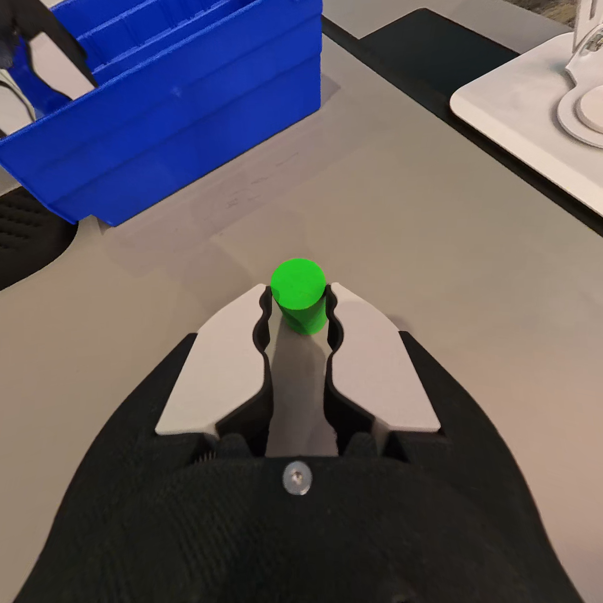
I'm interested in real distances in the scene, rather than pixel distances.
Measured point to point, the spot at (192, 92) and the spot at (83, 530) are 272 millimeters apart.
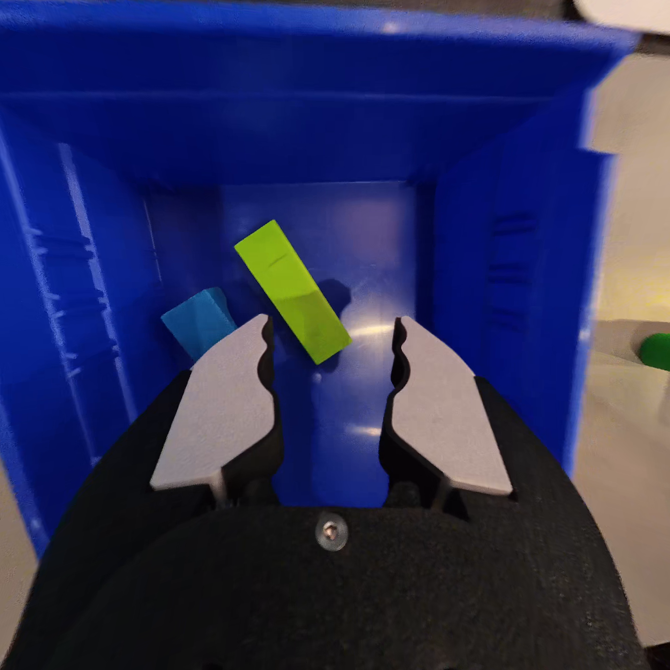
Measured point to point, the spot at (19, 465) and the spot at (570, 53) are 224 millimeters apart.
